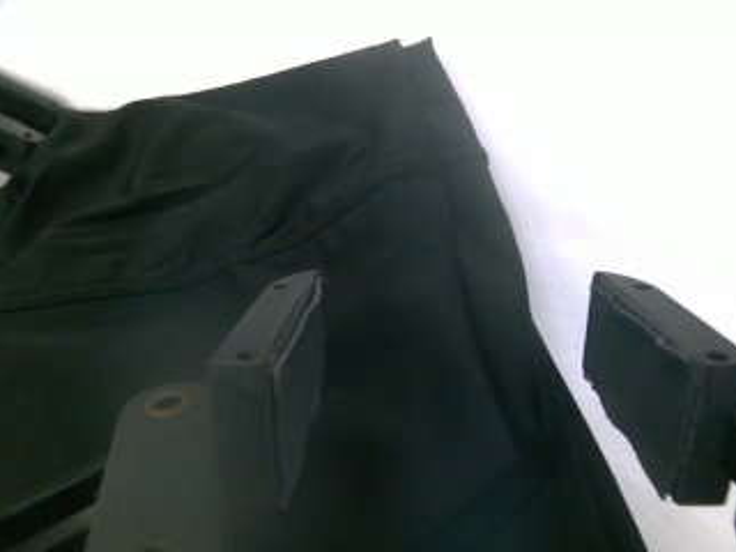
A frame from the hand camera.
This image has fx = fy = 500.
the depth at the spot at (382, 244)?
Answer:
From where the picture was taken, the spot at (382, 244) is about 181mm away.
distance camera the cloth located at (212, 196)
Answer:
The range from the camera to the cloth located at (212, 196) is 214mm.
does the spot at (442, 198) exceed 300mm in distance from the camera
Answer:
nope
